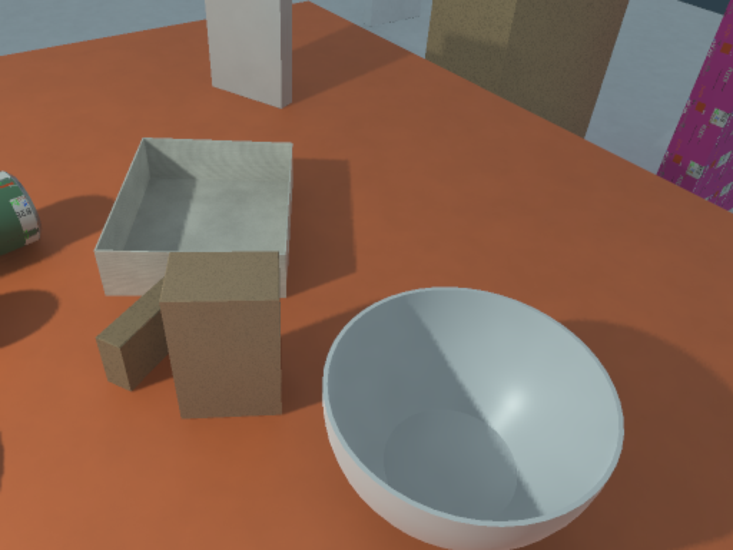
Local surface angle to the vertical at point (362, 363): 22 degrees
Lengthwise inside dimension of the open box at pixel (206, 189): 20.4 centimeters
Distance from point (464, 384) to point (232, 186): 38.4 centimeters
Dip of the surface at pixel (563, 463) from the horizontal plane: 55 degrees
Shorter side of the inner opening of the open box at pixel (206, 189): 16.6 centimeters
